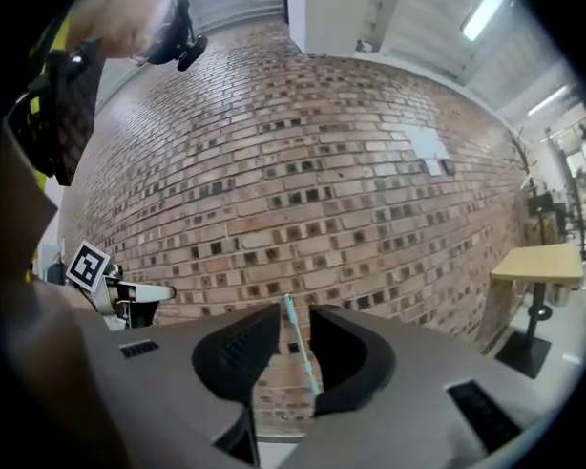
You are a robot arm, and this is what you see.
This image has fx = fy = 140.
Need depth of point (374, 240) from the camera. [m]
0.48
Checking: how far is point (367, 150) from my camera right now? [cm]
52
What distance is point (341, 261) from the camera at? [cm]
48
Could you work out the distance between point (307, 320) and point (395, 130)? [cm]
94
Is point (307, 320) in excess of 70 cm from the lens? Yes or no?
no
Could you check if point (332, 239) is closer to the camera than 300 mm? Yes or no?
no
